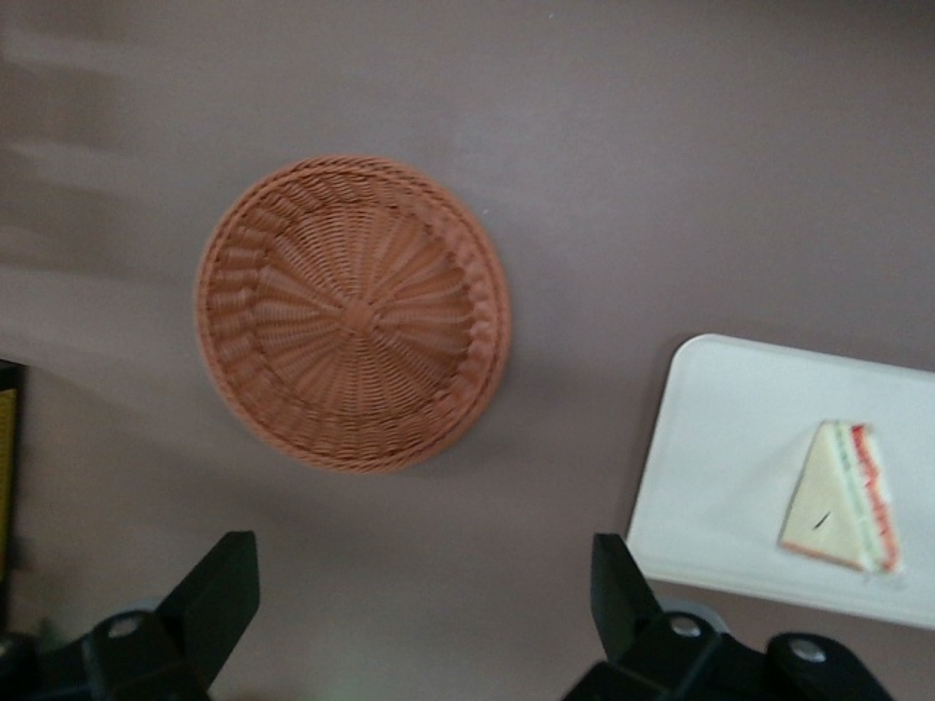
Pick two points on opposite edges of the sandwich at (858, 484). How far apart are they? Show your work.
Real size ≈ 13.9 cm
Edge pixels: (835, 562), (873, 438)
Size in the image = √((873 − 835)² + (562 − 438)²) = 130 px
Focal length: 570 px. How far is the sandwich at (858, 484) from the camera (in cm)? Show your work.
Depth = focal length × real size / size in the image = 570 × 13.9 / 130 = 60.9 cm
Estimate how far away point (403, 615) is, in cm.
63.7
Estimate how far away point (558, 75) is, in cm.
51.8
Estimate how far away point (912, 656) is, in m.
0.613
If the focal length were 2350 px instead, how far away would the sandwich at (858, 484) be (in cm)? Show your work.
Depth = focal length × real size / size in the image = 2350 × 13.9 / 130 = 251.3 cm
